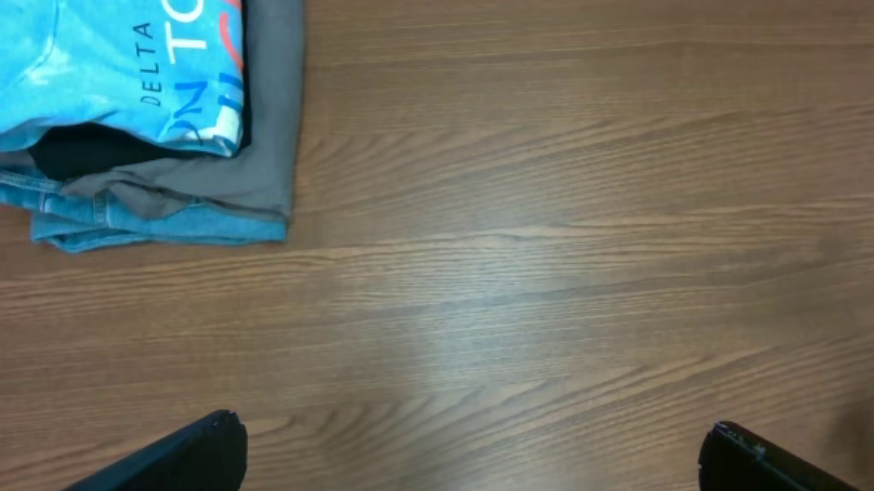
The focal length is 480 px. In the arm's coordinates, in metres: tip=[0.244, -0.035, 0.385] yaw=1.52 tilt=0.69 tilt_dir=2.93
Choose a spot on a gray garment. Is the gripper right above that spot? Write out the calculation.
Gray garment: at (242, 184)
Where the gripper would land: (420, 387)
Offset right in the image ≈ -0.172 m
Offset up in the image ≈ 0.181 m
Image right, in the arm's axes = (cos(yaw), sin(yaw)) = (cos(1.52), sin(1.52)) = (0.051, 0.999)
Image up, in the arm's axes = (-sin(yaw), cos(yaw)) = (-0.999, 0.051)
Move = offset right · image right + offset up · image up = -0.172 · (0.051, 0.999) + 0.181 · (-0.999, 0.051) = (-0.190, -0.163) m
Target = tip + move = (0.244, -0.035) + (-0.190, -0.163) = (0.054, -0.198) m
Distance to move = √((-0.190)² + (-0.163)²) = 0.250 m
Lined up (within 0.02 m)? 0.250 ≥ 0.02, so no
